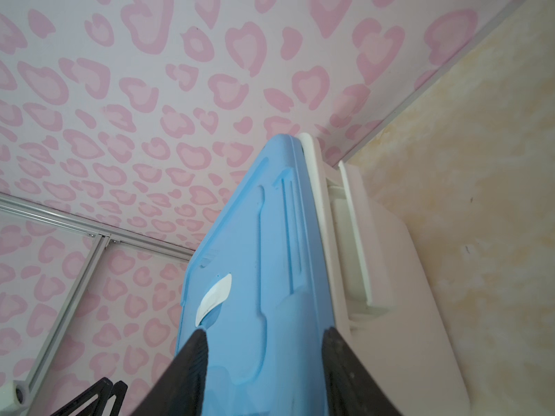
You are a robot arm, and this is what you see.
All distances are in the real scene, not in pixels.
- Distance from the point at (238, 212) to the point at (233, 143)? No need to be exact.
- 22 centimeters.
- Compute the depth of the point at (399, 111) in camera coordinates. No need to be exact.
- 38 centimeters.
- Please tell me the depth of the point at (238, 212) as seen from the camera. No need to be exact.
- 27 centimeters.
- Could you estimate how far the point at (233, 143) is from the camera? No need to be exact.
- 46 centimeters.
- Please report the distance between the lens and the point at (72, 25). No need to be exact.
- 31 centimeters.
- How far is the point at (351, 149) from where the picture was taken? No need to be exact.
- 46 centimeters.
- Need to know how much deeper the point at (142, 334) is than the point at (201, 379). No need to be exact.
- 55 centimeters.
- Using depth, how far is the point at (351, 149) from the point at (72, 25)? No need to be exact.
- 48 centimeters.
